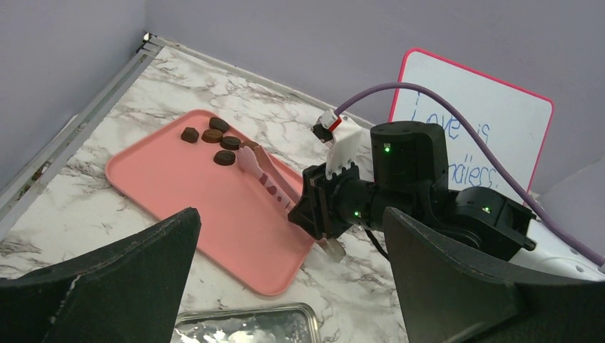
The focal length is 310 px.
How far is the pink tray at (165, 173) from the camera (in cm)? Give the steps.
True size ~ 31.0 cm
Opposite edges: (146, 137), (305, 256)
Size in the image = sqrt((305 - 146)**2 + (256 - 137)**2) = 199 px
Depth = focal length * true size / size in the image = 310 * 31.0 / 199 = 48.3 cm
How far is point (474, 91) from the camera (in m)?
0.594
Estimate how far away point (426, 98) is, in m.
0.561
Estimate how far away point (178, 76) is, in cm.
60.8
